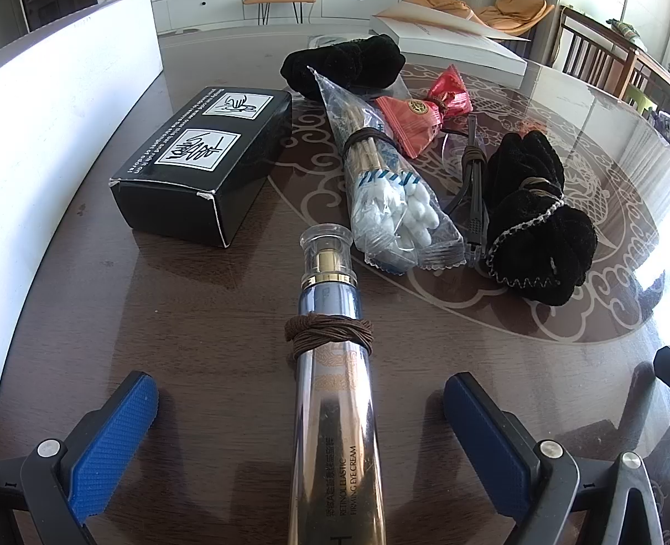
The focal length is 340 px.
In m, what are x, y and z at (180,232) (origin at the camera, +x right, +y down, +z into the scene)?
(-0.071, -0.019, 0.145)

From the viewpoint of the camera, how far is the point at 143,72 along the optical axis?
0.249 m

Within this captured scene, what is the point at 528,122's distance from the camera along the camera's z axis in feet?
0.900

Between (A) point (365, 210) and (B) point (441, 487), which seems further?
(A) point (365, 210)

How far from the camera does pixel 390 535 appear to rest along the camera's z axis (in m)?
0.086

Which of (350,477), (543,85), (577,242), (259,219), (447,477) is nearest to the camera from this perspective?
(350,477)

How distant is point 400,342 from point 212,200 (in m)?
0.091

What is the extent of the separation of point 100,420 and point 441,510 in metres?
0.110

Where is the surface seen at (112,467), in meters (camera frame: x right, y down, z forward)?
(-0.057, 0.052, 0.065)

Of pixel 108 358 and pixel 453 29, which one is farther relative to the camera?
pixel 453 29

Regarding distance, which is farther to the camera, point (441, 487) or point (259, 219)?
point (259, 219)

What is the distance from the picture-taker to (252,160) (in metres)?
0.152

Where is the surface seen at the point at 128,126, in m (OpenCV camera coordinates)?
(-0.162, -0.119, 0.218)

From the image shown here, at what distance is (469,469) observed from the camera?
100mm

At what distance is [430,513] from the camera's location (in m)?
0.091

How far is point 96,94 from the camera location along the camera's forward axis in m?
0.176

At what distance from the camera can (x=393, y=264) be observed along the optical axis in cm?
13.2

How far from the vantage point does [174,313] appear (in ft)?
0.417

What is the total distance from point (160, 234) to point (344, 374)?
0.370 ft

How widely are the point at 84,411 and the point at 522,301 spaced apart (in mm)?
195

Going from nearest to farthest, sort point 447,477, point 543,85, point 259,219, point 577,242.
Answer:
1. point 447,477
2. point 577,242
3. point 259,219
4. point 543,85

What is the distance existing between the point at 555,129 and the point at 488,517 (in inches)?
13.67

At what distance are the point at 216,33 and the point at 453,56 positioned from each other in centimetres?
34.0
